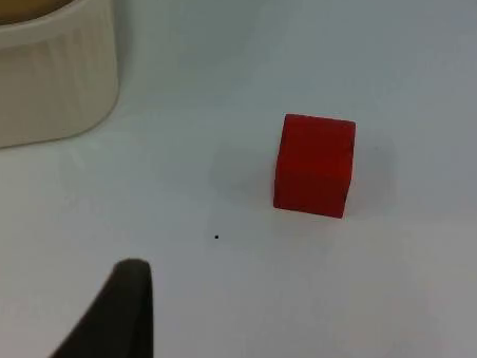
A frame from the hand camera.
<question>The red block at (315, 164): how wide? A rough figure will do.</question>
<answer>~5 cm</answer>
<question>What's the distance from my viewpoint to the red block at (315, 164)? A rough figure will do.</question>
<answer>~42 cm</answer>
